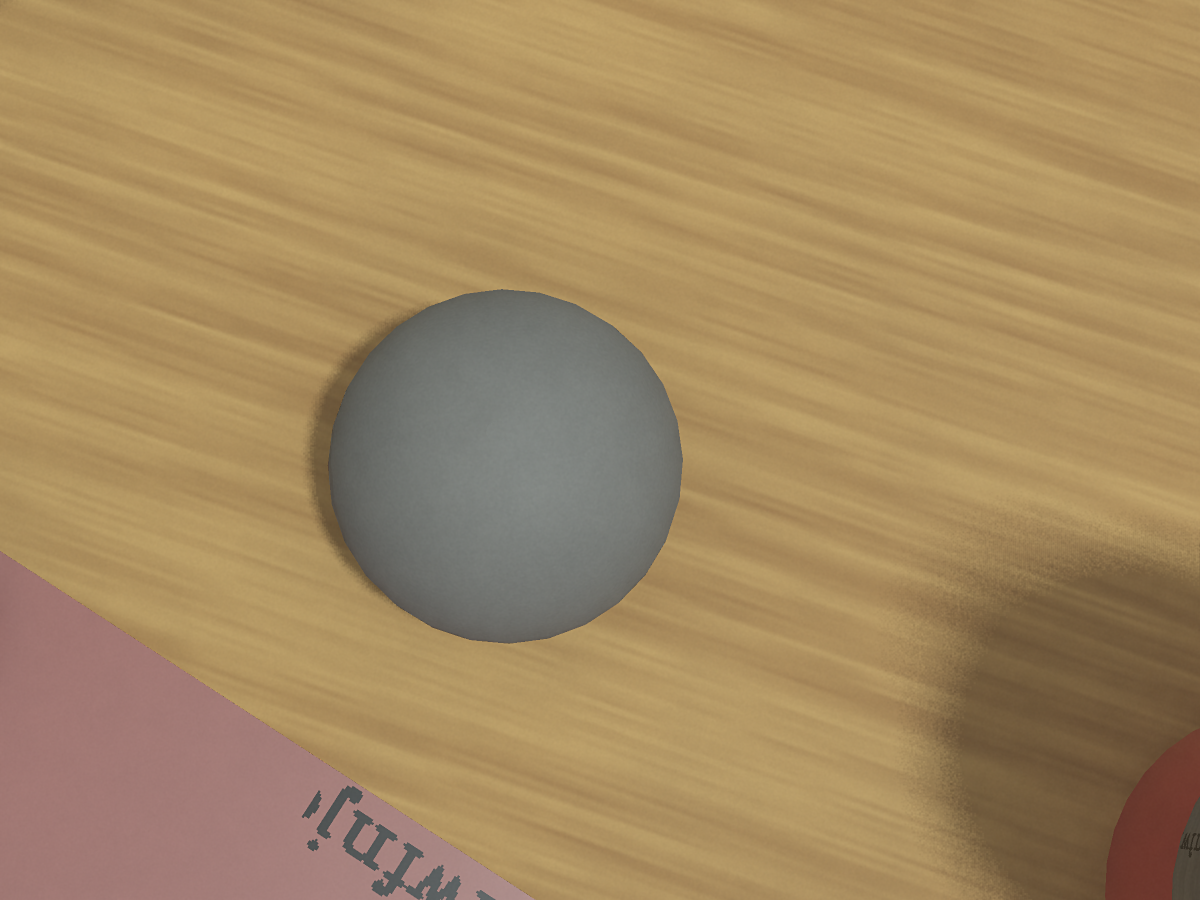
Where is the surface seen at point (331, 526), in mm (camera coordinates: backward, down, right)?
(-353, 16, -56)

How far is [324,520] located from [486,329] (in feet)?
0.246

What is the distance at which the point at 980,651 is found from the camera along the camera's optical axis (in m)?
0.348

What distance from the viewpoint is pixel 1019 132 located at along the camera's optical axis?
369 mm

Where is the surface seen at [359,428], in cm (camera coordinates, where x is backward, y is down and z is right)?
(-30.0, -0.4, -4.3)

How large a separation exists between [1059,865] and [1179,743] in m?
0.035

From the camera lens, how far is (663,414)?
1.012ft

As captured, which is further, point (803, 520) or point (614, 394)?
point (803, 520)

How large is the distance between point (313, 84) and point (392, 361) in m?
0.098

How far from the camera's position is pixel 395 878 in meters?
0.339

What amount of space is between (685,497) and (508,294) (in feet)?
0.220

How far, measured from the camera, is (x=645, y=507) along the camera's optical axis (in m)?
0.301

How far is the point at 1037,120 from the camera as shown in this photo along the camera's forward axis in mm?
369

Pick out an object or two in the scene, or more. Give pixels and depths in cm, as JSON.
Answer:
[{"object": "ball", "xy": [505, 466], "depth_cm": 28.8}]

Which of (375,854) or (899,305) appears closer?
(375,854)

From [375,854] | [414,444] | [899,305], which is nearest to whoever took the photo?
[414,444]

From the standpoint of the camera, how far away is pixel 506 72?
371 millimetres

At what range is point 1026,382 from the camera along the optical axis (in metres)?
0.359
